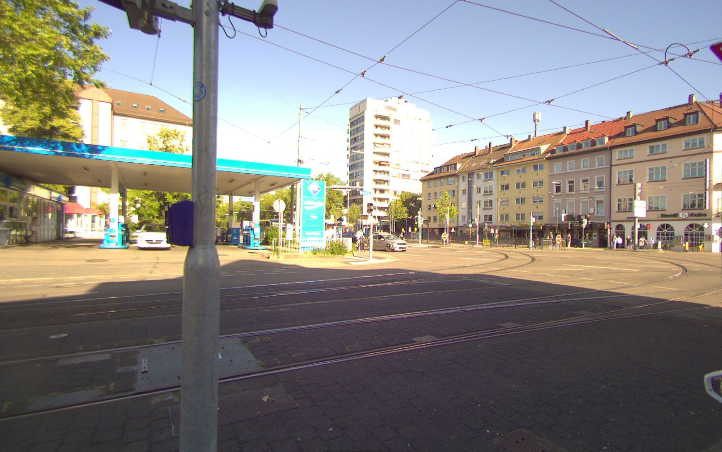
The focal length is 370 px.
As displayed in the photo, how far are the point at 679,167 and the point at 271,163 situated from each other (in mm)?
52808

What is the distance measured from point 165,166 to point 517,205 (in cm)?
6140

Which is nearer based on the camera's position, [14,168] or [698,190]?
[14,168]

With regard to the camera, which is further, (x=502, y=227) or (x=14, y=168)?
(x=502, y=227)

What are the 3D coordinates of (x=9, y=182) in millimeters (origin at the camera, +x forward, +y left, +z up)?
(22082, 21097, 2615)

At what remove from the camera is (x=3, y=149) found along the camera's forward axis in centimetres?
1762

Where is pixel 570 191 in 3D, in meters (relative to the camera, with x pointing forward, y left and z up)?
(59.84, -33.40, 5.69)

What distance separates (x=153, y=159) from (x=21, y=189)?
13.1 m

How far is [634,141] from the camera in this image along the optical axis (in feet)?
171

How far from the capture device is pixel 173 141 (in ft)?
188

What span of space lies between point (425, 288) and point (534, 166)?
67.3 metres

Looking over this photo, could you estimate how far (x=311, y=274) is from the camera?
36.5ft

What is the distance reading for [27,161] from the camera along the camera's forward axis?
68.4 feet

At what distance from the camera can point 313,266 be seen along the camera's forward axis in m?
14.1

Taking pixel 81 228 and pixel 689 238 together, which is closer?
pixel 81 228

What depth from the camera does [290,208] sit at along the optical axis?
33.9m

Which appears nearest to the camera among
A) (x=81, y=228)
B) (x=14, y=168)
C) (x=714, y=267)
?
(x=714, y=267)

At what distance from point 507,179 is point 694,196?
92.4 ft

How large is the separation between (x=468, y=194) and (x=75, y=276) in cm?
7444

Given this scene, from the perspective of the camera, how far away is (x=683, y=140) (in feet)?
164

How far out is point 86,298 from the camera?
6.93 meters

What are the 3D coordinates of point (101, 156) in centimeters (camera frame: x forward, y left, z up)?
(1864, 1319, 349)

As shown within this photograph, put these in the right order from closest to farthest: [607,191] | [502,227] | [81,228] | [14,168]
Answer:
[14,168] → [81,228] → [607,191] → [502,227]
